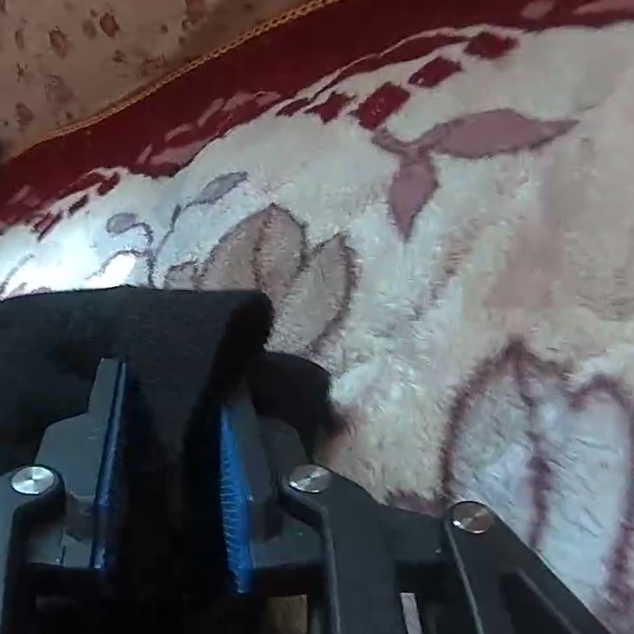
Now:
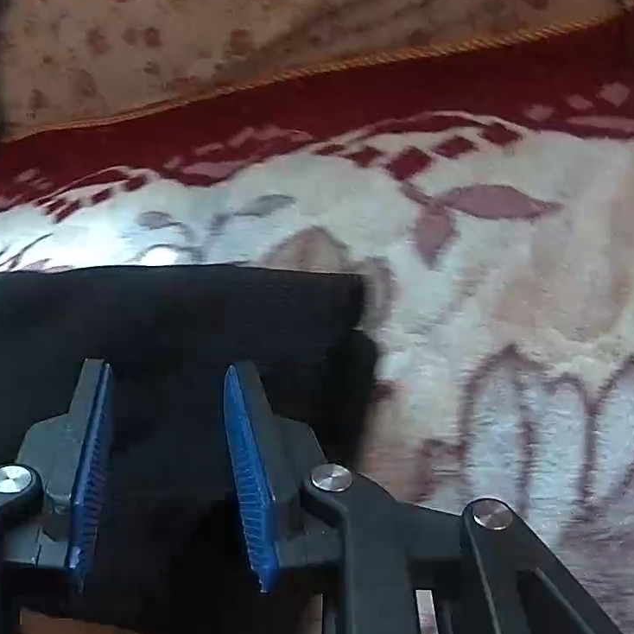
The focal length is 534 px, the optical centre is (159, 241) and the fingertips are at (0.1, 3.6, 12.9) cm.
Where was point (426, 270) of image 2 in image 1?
[400, 244]
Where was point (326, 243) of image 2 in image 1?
[287, 222]
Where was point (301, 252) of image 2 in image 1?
[258, 239]
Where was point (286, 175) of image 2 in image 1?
[245, 148]
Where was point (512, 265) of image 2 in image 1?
[514, 219]
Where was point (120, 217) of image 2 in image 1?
[92, 225]
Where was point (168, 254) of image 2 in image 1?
[128, 261]
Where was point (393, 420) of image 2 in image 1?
[352, 466]
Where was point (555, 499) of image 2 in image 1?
[578, 582]
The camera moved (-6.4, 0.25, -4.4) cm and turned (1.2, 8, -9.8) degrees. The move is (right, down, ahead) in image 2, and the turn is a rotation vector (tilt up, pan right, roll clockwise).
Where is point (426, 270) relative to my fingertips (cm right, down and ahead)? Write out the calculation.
In image 1: (400, 244)
Lens distortion: too large to triangulate
Depth by eye: about 21.5 cm
Right of the camera: about 11.8 cm
Down from the camera: about 1.3 cm
Offset = (right, down, depth) - fingertips = (11.8, 1.3, 21.5) - (0.1, 3.6, 12.9) = (11.7, -2.3, 8.6) cm
Between the fingers? no
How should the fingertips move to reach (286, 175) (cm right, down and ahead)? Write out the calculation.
In image 1: (245, 148)
Lens distortion: small
Corrected for the turn = (245, 148) rotated by (-1.2, -8, 9.8) degrees = (183, 170)
Disparity in x = 183 - 286 = -103 px
Pixels from centre = 183 - 159 = 24 px
Depth = (focal length * move right - pixels from centre * move ahead) / disparity = (534 * (-6.4) - 24 * (-4.4)) / (-103) = (-3417.6 - (-105.6)) / (-103) = -3312 / (-103) = 32.2 cm
Right of the camera: about 7.8 cm
Down from the camera: about -4.1 cm
Offset = (right, down, depth) - fingertips = (7.8, -4.1, 32.2) - (0.1, 3.6, 12.9) = (7.7, -7.7, 19.3) cm
Between the fingers? no
